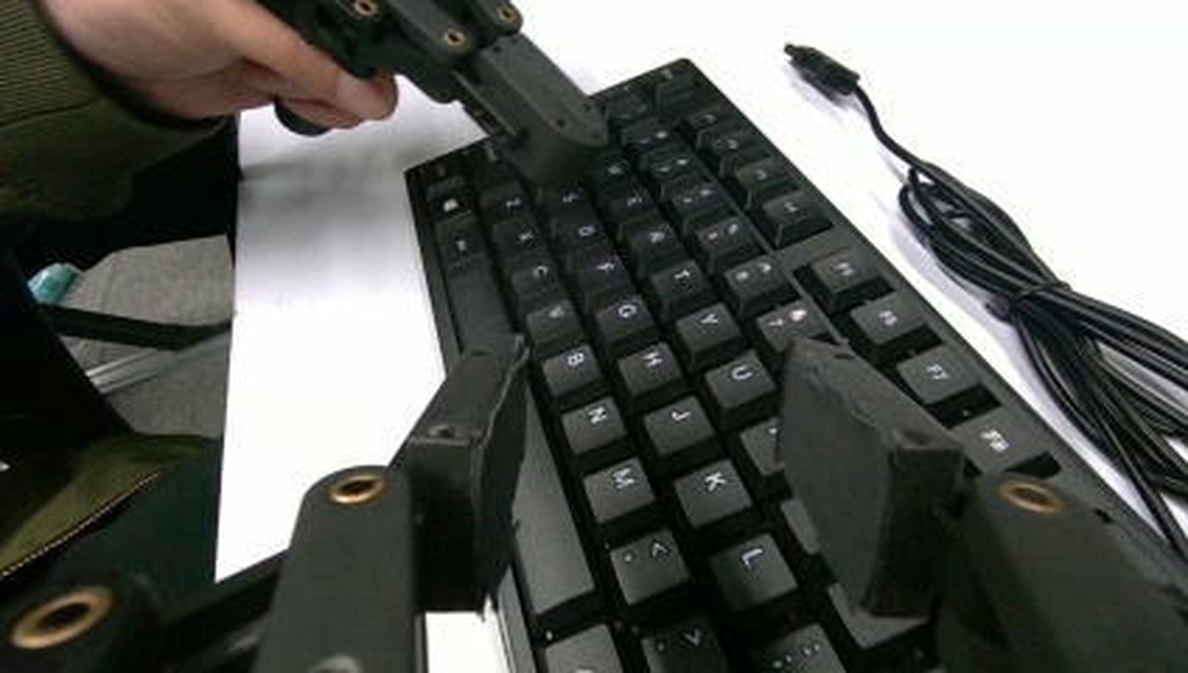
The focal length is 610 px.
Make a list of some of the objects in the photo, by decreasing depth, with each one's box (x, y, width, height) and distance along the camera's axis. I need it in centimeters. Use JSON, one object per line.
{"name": "black keyboard", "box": [406, 62, 782, 611], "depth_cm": 17.8}
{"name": "black coiled cable", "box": [785, 45, 403, 516], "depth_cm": 14.9}

